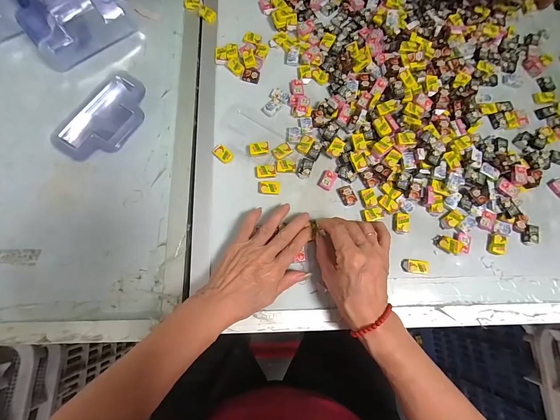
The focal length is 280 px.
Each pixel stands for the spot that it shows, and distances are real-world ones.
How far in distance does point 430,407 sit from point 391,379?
38 millimetres

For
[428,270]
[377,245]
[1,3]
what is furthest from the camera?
[1,3]

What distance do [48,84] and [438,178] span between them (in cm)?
58.8

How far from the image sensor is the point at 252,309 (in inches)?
12.43

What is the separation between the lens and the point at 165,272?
0.362 m

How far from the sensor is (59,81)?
42.8cm

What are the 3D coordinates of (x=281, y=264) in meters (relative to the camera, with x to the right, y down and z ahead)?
(0.002, 0.065, 0.333)

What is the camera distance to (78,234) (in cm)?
37.8

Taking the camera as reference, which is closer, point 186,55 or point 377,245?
point 377,245

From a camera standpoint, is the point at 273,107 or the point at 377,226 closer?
the point at 377,226

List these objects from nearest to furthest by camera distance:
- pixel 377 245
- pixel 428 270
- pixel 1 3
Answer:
1. pixel 377 245
2. pixel 428 270
3. pixel 1 3

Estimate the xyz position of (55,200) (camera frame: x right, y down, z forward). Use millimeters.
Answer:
(-308, -13, 388)

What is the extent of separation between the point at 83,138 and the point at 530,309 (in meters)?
0.637

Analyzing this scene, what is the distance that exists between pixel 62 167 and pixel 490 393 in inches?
41.42

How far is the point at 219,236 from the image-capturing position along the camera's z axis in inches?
14.70

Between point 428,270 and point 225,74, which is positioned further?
point 225,74

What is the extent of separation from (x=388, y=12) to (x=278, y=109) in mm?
232

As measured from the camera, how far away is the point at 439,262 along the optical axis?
0.371 metres

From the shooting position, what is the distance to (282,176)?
39.0 cm

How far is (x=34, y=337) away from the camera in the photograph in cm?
34.1

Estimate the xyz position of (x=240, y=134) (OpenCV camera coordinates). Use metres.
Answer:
(-0.058, -0.109, 0.409)

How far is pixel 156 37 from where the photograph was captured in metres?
0.457

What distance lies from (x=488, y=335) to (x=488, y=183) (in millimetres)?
522
